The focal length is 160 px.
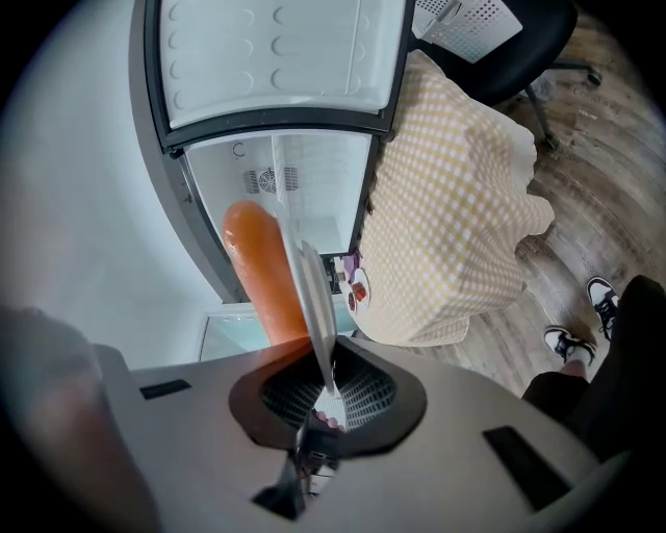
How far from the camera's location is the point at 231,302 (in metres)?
1.95

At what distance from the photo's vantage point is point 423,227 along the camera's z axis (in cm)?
24.1

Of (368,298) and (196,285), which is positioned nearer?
(368,298)

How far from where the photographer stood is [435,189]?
0.662 ft

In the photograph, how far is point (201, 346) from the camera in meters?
1.42

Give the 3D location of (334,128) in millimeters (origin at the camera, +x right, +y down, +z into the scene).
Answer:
(0, -247, 237)

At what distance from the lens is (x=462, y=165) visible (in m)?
0.15

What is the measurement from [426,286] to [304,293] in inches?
9.48

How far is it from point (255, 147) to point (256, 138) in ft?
0.09

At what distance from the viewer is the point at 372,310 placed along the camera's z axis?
481mm

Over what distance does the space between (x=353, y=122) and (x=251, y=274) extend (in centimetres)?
29.6

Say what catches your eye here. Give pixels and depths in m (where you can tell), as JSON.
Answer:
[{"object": "carrot", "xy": [261, 272], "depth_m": 0.092}, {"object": "plate", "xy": [313, 297]}]

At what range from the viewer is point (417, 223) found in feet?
0.83

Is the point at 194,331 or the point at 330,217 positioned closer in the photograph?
the point at 330,217

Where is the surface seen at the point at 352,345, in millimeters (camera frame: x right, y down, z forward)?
(11, 51, 91)

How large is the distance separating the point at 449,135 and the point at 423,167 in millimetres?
67

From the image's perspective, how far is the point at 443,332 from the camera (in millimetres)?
334

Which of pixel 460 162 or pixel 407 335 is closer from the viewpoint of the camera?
pixel 460 162
